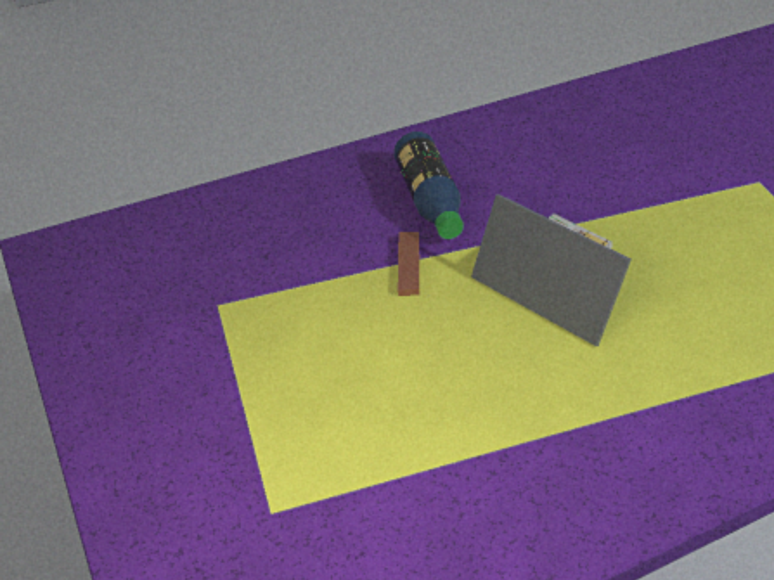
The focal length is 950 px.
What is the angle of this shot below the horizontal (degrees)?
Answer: 41
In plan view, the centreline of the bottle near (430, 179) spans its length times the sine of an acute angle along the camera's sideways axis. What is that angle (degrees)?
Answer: 10
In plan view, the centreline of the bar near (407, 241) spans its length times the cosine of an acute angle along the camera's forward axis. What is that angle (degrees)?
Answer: 4
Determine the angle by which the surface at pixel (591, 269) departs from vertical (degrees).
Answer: 25
